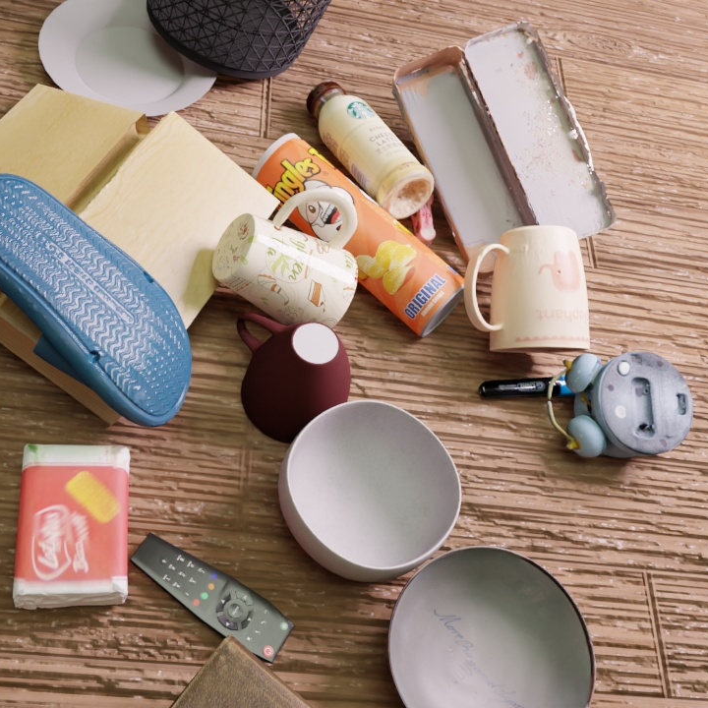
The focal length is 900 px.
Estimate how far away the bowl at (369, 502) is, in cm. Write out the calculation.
Opposite edges: (278, 491), (462, 491)
True size parallel to the image plane ~ 13.9 cm
Size in the image = 462 - 278 = 184 px
Depth = focal length * true size / size in the image = 900 * 13.9 / 184 = 68.0 cm
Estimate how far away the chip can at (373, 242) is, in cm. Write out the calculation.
Opposite edges: (265, 151), (450, 313)
True size parallel to the image plane ~ 22.0 cm
Size in the image = sqrt((450 - 265)**2 + (313 - 151)**2) = 246 px
Depth = focal length * true size / size in the image = 900 * 22.0 / 246 = 80.5 cm
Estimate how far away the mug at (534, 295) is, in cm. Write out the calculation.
Opposite edges: (463, 288), (587, 288)
True size parallel to the image plane ~ 10.6 cm
Size in the image = 587 - 463 = 124 px
Depth = focal length * true size / size in the image = 900 * 10.6 / 124 = 76.9 cm
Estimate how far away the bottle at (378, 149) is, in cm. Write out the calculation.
Opposite edges: (312, 89), (420, 209)
True size parallel to the image plane ~ 15.3 cm
Size in the image = sqrt((420 - 312)**2 + (209 - 89)**2) = 161 px
Depth = focal length * true size / size in the image = 900 * 15.3 / 161 = 85.5 cm
